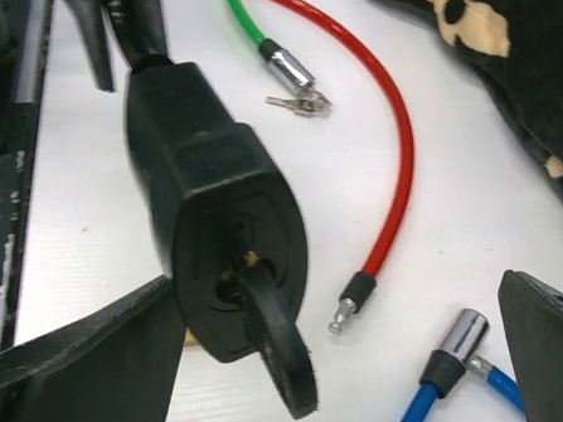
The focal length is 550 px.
Q1. What depth would a depth sensor at the camera report for the point at column 174, row 19?
A1. About 0.514 m

Q2. I'd like the distance from the camera to the point at column 121, row 364.
A2. About 0.109 m

Q3. How far is the point at column 121, row 364 from the point at column 1, row 121?
A3. About 0.347 m

Q4. Looking at this photo, is the point at column 110, row 253 or the point at column 409, row 214 farther from where the picture was taken?
A4. The point at column 409, row 214

